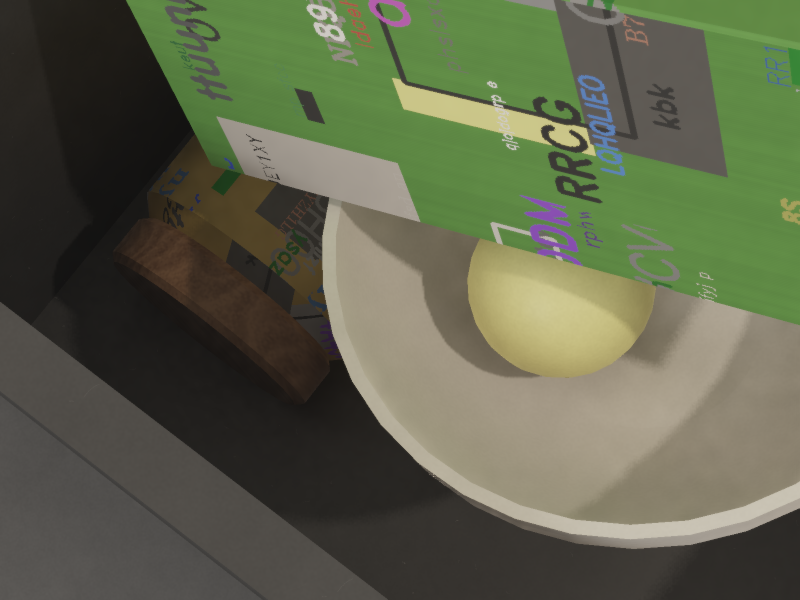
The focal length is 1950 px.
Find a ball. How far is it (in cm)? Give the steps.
Pixel: (554, 310)
Edge pixels: (468, 295), (634, 340)
Apparent size = √((634 - 468)² + (340 - 295)²) = 172 px
Actual size ≈ 3.9 cm
Distance = focal length × actual size / apparent size = 1950 × 3.9 / 172 = 44.2 cm
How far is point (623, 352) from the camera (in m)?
0.442
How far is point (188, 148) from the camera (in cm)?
51.2
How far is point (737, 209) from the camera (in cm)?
35.8
